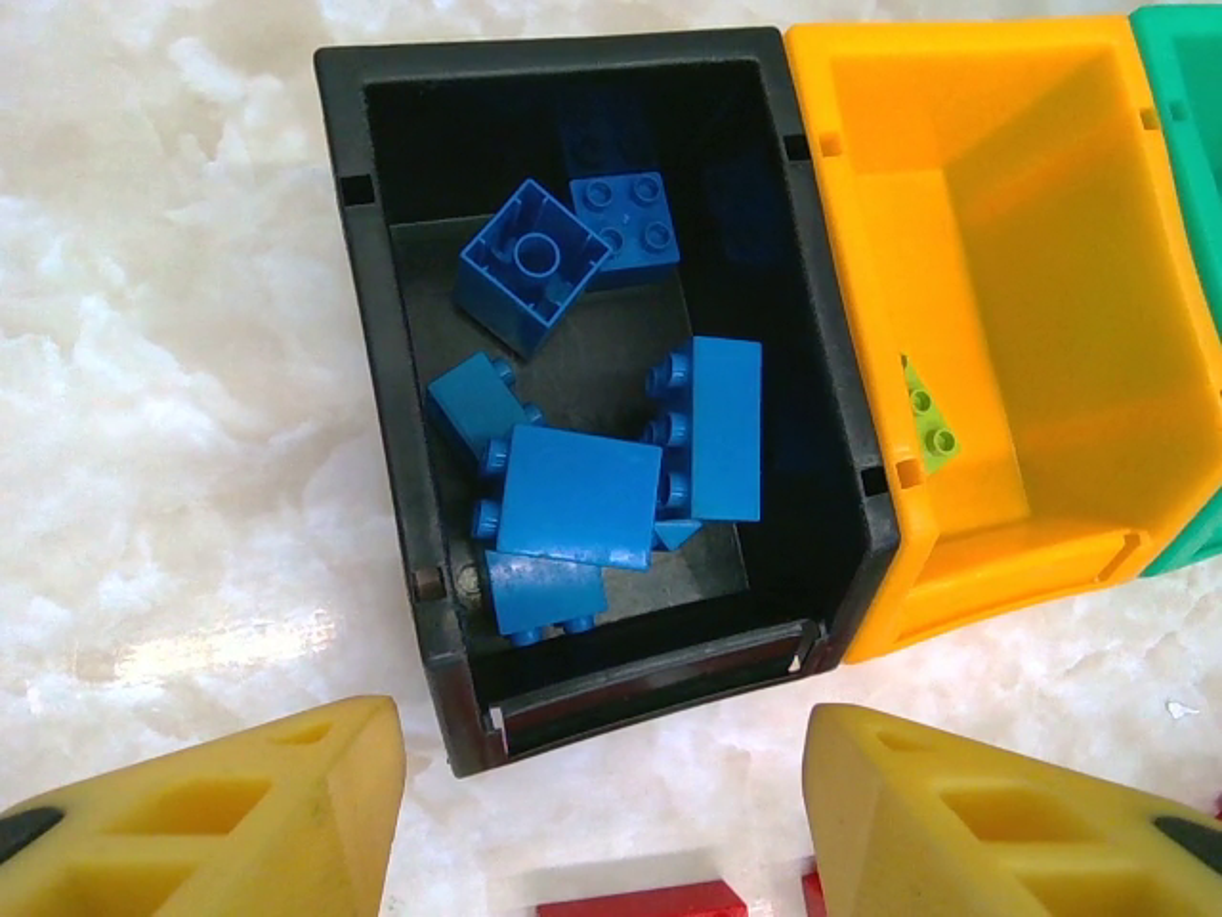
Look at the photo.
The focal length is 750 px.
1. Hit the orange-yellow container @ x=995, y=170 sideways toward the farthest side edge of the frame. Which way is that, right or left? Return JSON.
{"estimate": "left"}
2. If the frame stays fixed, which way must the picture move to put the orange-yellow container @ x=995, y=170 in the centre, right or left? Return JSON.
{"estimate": "left"}
